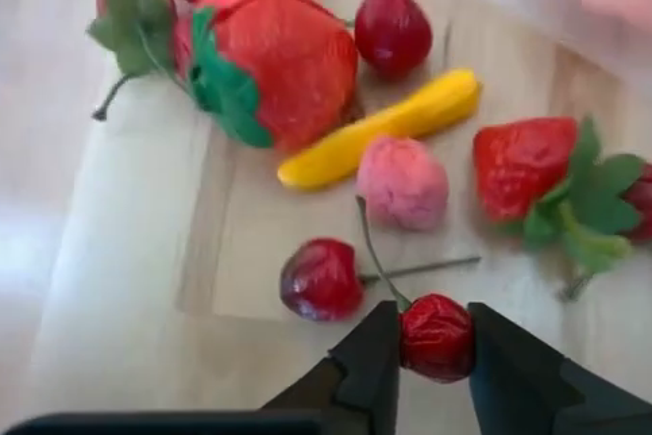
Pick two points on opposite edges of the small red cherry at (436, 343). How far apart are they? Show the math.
True size ≈ 1.9 cm
Endpoints: (435, 293), (438, 381)
Size in the image = √((438 - 435)² + (381 - 293)²) = 88 px
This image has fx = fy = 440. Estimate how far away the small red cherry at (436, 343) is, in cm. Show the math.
Depth = focal length × true size / size in the image = 440 × 1.9 / 88 = 9.5 cm
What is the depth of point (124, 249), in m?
0.14
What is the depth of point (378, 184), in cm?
11.8
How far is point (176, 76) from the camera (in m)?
0.14
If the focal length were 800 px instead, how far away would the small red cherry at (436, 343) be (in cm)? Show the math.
Depth = focal length × true size / size in the image = 800 × 1.9 / 88 = 17.3 cm
